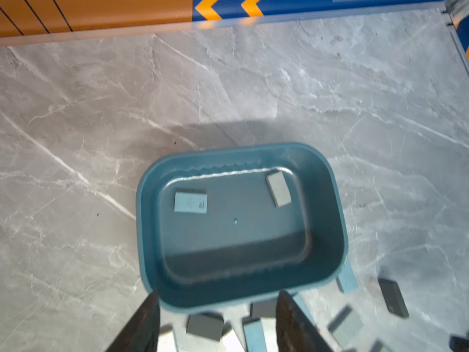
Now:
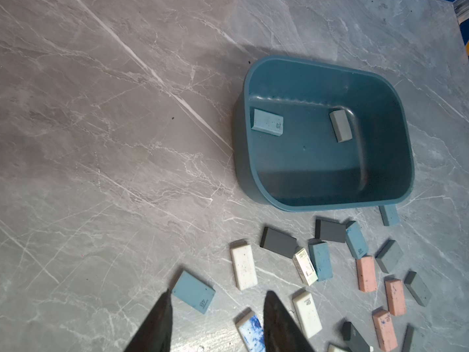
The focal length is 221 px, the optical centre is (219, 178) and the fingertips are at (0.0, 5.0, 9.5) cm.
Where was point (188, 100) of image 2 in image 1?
[112, 194]
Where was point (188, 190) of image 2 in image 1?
[112, 282]
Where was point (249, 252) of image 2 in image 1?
[170, 340]
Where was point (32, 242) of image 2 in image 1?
out of view
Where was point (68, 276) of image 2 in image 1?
out of view
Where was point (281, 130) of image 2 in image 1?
[204, 209]
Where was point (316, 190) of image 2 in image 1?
[252, 264]
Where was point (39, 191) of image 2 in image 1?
out of view
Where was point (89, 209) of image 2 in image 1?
[23, 311]
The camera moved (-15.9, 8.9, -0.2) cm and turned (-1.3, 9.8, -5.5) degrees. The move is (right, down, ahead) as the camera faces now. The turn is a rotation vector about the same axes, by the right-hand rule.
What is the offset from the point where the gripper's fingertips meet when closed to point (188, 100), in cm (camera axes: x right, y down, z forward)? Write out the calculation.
Match in image 1: (112, 194)
Lens distortion: small
Without the rotation = (112, 194) rotated by (1.3, -9.8, 5.5) degrees = (60, 177)
Disparity in x = 60 − 188 = -128 px
Pixels from centre = 60 − 219 = -159 px
Depth = (focal length × move right − pixels from centre × move ahead) ÷ disparity = (221 × (-15.9) − (-159) × (-0.2)) ÷ (-128) = (-3513.9 − 31.8) ÷ (-128) = -3545.7 ÷ (-128) = 27.7 cm
Right of the camera ≈ -4.0 cm
Down from the camera ≈ -9.2 cm
From the fingertips = (right, down, depth) − fingertips = (-4.0, -9.2, 27.7) − (0.0, 5.0, 9.5) = (-4.0, -14.2, 18.2) cm
Between the fingers? no
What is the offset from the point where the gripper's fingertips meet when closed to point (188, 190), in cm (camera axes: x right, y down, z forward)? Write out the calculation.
Match in image 1: (112, 282)
Lens distortion: small
Without the rotation = (112, 282) rotated by (1.3, -9.8, 5.5) degrees = (51, 273)
Disparity in x = 51 − 188 = -137 px
Pixels from centre = 51 − 219 = -168 px
Depth = (focal length × move right − pixels from centre × move ahead) ÷ disparity = (221 × (-15.9) − (-168) × (-0.2)) ÷ (-137) = (-3513.9 − 33.6) ÷ (-137) = -3547.5 ÷ (-137) = 25.9 cm
Right of the camera = (x − centre x) × depth ÷ focal length = (188 − 219) × 25.9 ÷ 221 = -3.6 cm
Down from the camera = (y − centre y) × depth ÷ focal length = (190 − 178) × 25.9 ÷ 221 = 1.4 cm
From the fingertips = (right, down, depth) − fingertips = (-3.6, 1.4, 25.9) − (0.0, 5.0, 9.5) = (-3.6, -3.6, 16.4) cm
Between the fingers? no
